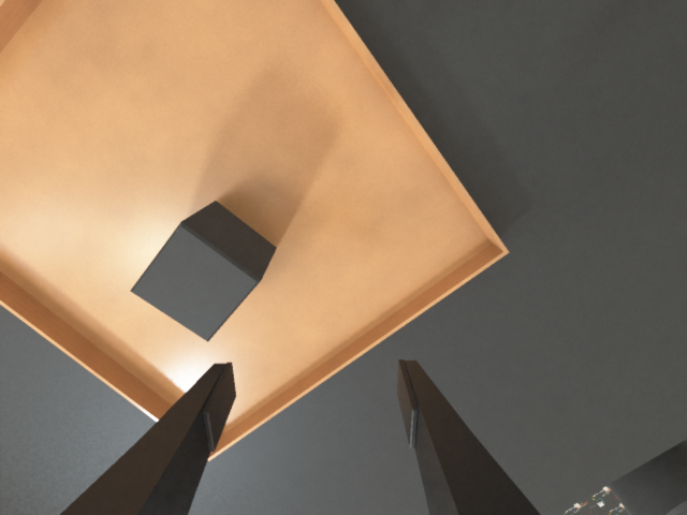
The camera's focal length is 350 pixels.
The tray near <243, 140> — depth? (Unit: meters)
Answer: 0.199
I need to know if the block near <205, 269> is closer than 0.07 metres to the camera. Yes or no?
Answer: No.
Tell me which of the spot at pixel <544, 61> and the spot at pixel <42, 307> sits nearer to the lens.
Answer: spot at pixel <544, 61>
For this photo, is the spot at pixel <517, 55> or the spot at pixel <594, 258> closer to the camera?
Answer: spot at pixel <517, 55>
